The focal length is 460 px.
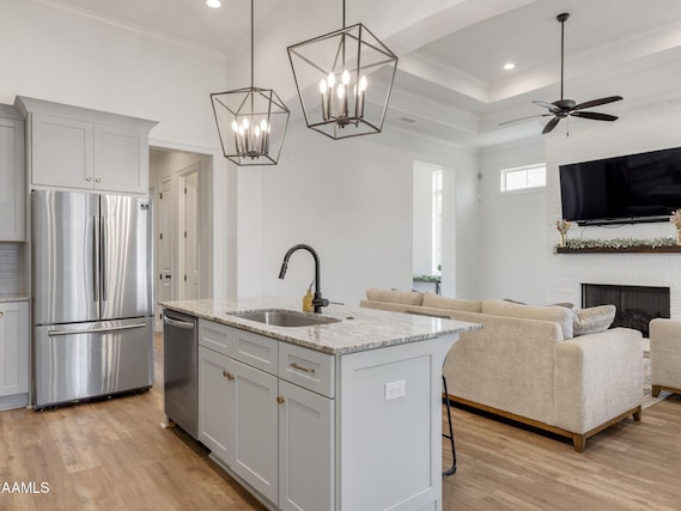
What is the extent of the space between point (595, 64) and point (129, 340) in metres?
5.93

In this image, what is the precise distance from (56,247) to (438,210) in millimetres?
7652

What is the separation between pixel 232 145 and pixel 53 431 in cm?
330

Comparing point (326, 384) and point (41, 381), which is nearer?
point (326, 384)

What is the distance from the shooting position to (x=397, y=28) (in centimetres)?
343

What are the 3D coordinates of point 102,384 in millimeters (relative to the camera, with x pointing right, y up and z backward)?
(-2050, -1111, -3889)

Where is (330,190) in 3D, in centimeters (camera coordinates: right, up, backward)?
(-14, 90, -641)

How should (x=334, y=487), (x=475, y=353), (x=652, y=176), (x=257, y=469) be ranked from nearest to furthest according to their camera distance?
(x=334, y=487) → (x=257, y=469) → (x=475, y=353) → (x=652, y=176)

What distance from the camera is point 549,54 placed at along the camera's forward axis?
18.5ft

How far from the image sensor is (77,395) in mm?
3761

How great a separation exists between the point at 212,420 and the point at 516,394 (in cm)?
208

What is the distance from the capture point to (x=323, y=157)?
248 inches

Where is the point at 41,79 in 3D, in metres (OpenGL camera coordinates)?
(-2.74, 1.61, -4.12)

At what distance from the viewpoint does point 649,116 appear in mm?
6013

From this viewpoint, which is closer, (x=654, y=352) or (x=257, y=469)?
(x=257, y=469)

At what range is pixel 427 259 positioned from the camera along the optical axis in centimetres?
989

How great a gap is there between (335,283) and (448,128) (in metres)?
2.94

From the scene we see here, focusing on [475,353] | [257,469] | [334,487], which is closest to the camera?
[334,487]

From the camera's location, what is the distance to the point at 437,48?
211 inches

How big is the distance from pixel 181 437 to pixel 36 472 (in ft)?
2.77

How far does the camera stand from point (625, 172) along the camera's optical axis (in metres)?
6.21

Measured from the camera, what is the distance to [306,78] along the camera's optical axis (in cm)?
426

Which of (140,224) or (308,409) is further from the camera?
(140,224)
